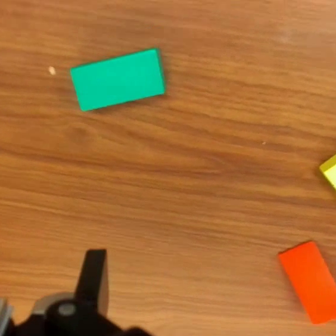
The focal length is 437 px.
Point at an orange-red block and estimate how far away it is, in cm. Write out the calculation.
Location: (313, 282)
Endpoints: (294, 246), (332, 319)
Span in pixels = sqrt((332 - 294)^2 + (319 - 246)^2) = 82 px
Real span: about 7.2 cm
Depth = focal length * real span / span in pixels = 437 * 7.2 / 82 = 38.4 cm
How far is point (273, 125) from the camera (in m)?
0.323
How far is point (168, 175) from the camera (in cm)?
34.7
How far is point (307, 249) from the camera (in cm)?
35.6
